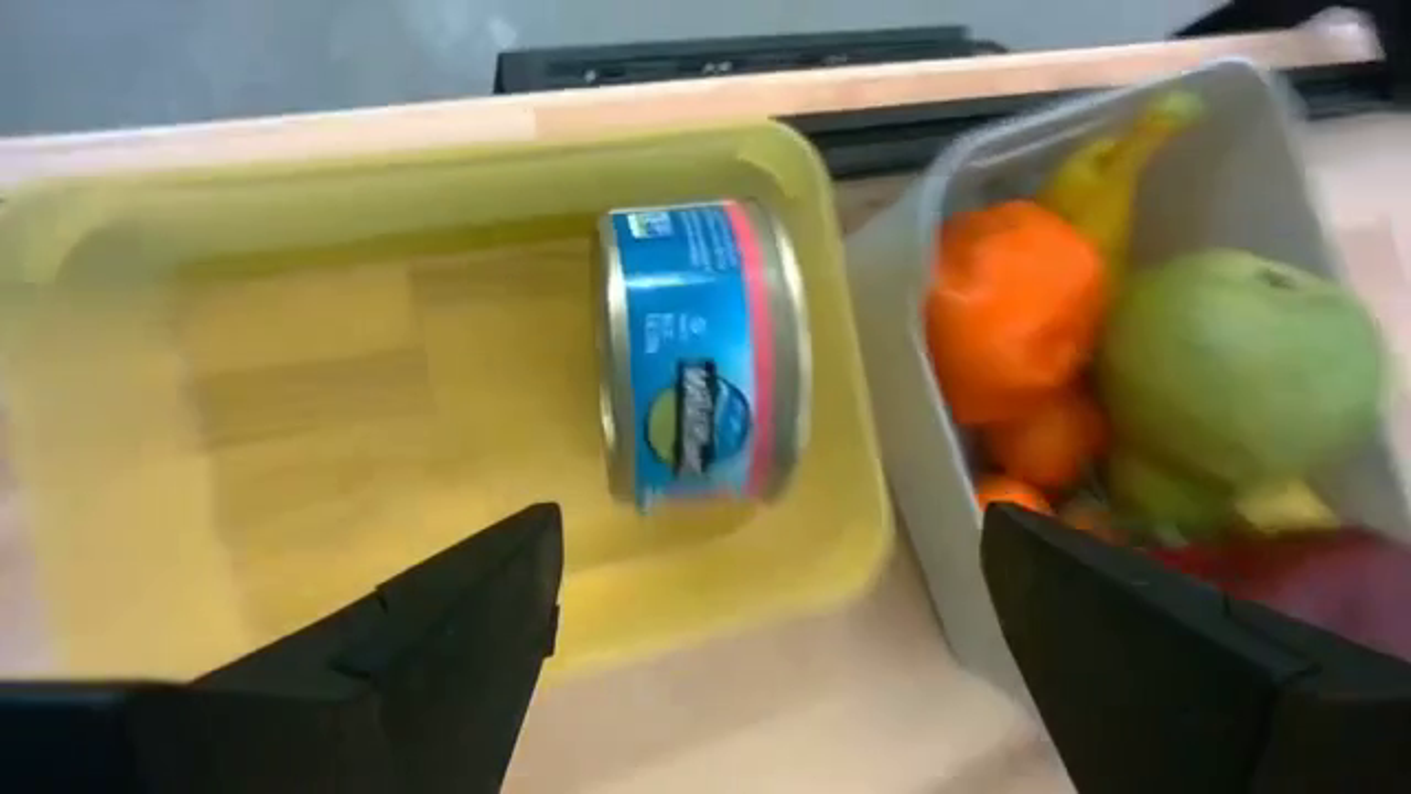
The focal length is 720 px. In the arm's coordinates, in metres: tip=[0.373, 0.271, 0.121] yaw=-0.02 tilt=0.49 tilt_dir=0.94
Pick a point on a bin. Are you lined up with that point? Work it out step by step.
Bin: pixel (916, 420)
Where the gripper would land: (681, 497)
Gap right in the picture ≈ 0.083 m
Gap up in the picture ≈ 0.019 m
Picture right, in the arm's axes = (cos(yaw), sin(yaw)) = (cos(-0.02), sin(-0.02)) = (1.000, -0.020)
Picture up, in the arm's axes = (-sin(yaw), cos(yaw)) = (0.020, 1.000)
Move = gap right × picture right + gap up × picture up = 0.083 × (1.000, -0.020) + 0.019 × (0.020, 1.000) = (0.083, 0.017) m
Target = tip + move = (0.373, 0.271) + (0.083, 0.017) = (0.456, 0.288) m
Distance to move = √(0.083² + 0.017²) = 0.085 m
Lined up (within 0.02 m)? 0.085 ≥ 0.02, so no
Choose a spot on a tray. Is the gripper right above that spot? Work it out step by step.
Tray: pixel (133, 331)
Where the gripper would land: (681, 497)
Gap right in the picture ≈ -0.137 m
Gap up in the picture ≈ 0.043 m
Picture right, in the arm's axes = (cos(yaw), sin(yaw)) = (cos(-0.02), sin(-0.02)) = (1.000, -0.020)
Picture up, in the arm's axes = (-sin(yaw), cos(yaw)) = (0.020, 1.000)
Move = gap right × picture right + gap up × picture up = -0.137 × (1.000, -0.020) + 0.043 × (0.020, 1.000) = (-0.136, 0.046) m
Target = tip + move = (0.373, 0.271) + (-0.136, 0.046) = (0.237, 0.317) m
Distance to move = √((-0.136)² + 0.046²) = 0.144 m
Lined up (within 0.02 m)? 0.144 ≥ 0.02, so no
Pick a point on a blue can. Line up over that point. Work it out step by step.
Blue can: pixel (702, 356)
Where the gripper would land: (681, 497)
Gap right in the picture ≈ 0.001 m
Gap up in the picture ≈ 0.031 m
Picture right, in the arm's axes = (cos(yaw), sin(yaw)) = (cos(-0.02), sin(-0.02)) = (1.000, -0.020)
Picture up, in the arm's axes = (-sin(yaw), cos(yaw)) = (0.020, 1.000)
Move = gap right × picture right + gap up × picture up = 0.001 × (1.000, -0.020) + 0.031 × (0.020, 1.000) = (0.002, 0.031) m
Target = tip + move = (0.373, 0.271) + (0.002, 0.031) = (0.375, 0.302) m
Distance to move = √(0.002² + 0.031²) = 0.031 m
Already lined up (within 0.02 m)? 0.031 ≥ 0.02, so no
